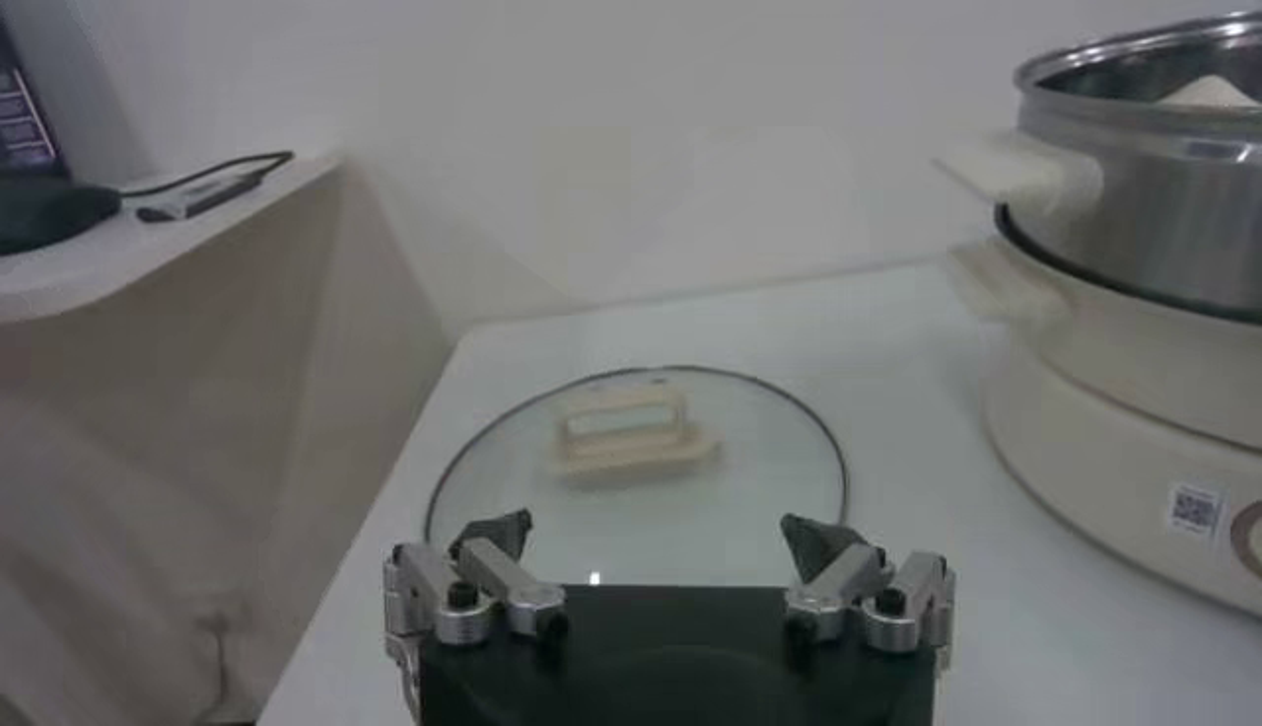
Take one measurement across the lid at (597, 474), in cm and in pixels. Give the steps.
True size ≈ 28.1 cm
Edge pixels: (447, 472), (845, 478)
Size in pixels = √((845 − 447)² + (478 − 472)²) = 398 px
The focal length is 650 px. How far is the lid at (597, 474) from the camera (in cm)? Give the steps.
Depth = focal length × true size ÷ size in pixels = 650 × 28.1 ÷ 398 = 45.9 cm
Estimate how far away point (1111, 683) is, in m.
0.278
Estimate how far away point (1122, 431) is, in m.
0.292
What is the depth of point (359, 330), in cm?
71.6
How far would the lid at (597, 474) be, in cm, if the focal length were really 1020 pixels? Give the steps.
Depth = focal length × true size ÷ size in pixels = 1020 × 28.1 ÷ 398 = 72.0 cm
